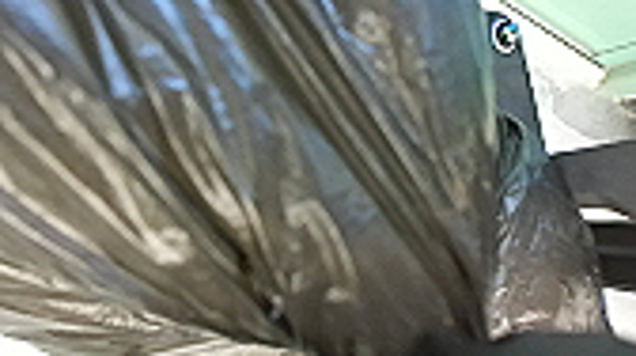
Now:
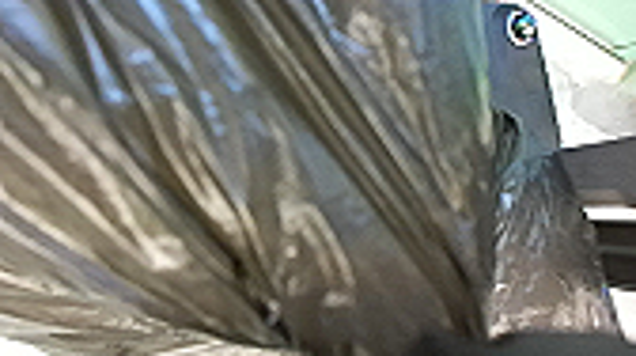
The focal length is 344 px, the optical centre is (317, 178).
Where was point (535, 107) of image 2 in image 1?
[524, 113]
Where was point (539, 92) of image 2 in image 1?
[523, 96]
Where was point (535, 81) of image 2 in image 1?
[520, 85]
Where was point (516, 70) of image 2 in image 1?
[506, 76]
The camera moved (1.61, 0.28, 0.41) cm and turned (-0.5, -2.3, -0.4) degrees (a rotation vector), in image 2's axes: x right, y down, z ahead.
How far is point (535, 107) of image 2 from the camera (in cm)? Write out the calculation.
In image 1: (524, 113)
Lens distortion: small
Corrected for the turn = (524, 113) rotated by (0.5, 2.3, 0.4) degrees = (544, 110)
Parallax in x = 544 - 535 = 9 px, too small to triangulate
Depth ≈ 53.8 cm
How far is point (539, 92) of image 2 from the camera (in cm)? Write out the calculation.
In image 1: (523, 96)
Lens distortion: small
Corrected for the turn = (523, 96) rotated by (0.5, 2.3, 0.4) degrees = (543, 92)
Parallax in x = 543 - 539 = 4 px, too small to triangulate
Depth ≈ 55.0 cm
